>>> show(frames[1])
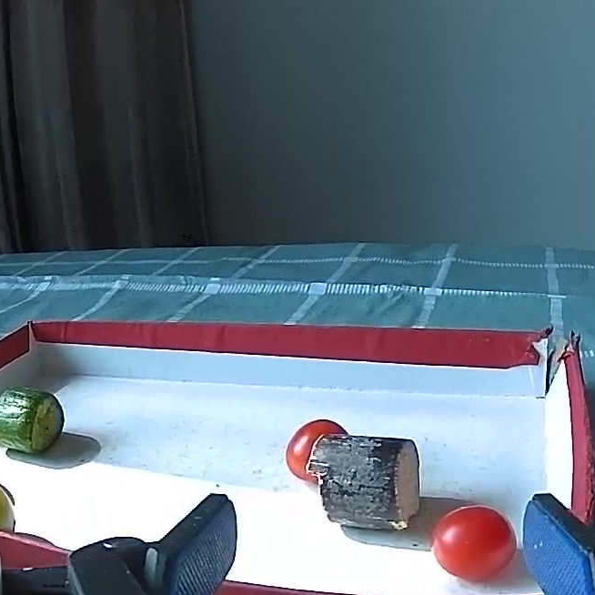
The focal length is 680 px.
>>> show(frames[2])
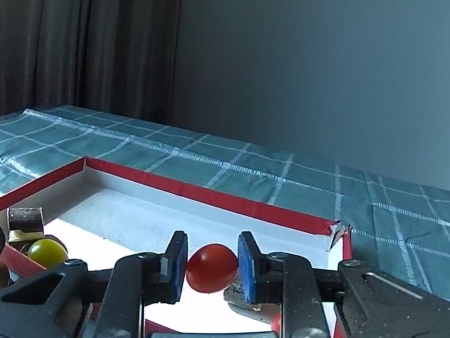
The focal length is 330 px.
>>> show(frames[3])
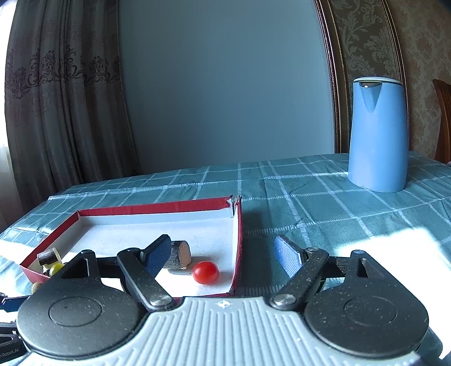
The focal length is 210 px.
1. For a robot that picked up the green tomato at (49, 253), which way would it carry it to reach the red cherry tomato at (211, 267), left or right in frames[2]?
Right.
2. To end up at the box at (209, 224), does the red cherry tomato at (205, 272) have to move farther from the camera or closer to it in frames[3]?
Farther.
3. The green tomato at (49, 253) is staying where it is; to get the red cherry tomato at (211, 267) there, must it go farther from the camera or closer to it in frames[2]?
Farther.
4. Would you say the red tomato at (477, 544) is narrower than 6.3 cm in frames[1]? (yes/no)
Yes.
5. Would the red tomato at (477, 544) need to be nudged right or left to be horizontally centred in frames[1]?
Left.
